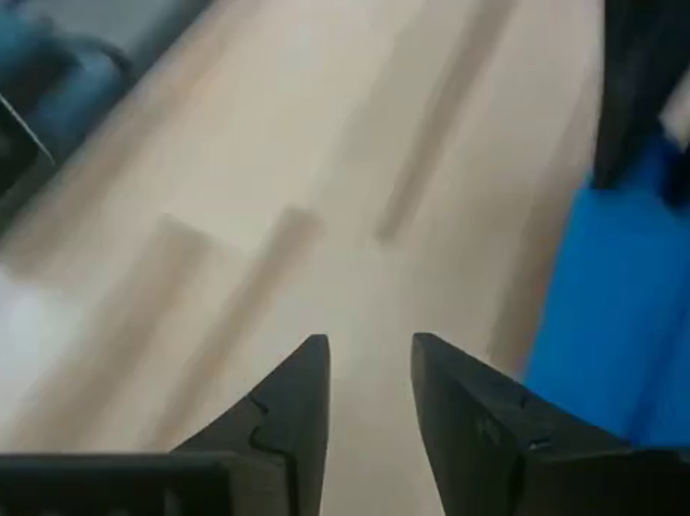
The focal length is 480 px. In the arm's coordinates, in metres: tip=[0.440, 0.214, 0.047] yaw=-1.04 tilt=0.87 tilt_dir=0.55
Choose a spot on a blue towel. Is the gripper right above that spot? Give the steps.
Blue towel: at (664, 357)
Going straight down, the gripper lands at: (352, 410)
Gap right in the image ≈ 0.107 m
Gap up in the image ≈ 0.017 m
Image right, in the arm's axes = (cos(yaw), sin(yaw)) = (cos(-1.04), sin(-1.04)) = (0.506, -0.862)
Image up, in the arm's axes = (-sin(yaw), cos(yaw)) = (0.862, 0.506)
Move = gap right × image right + gap up × image up = 0.107 × (0.506, -0.862) + 0.017 × (0.862, 0.506) = (0.069, -0.084) m
Target = tip + move = (0.440, 0.214) + (0.069, -0.084) = (0.509, 0.130) m
Distance to move = √(0.069² + (-0.084)²) = 0.109 m
Lined up (within 0.02 m)? 0.109 ≥ 0.02, so no
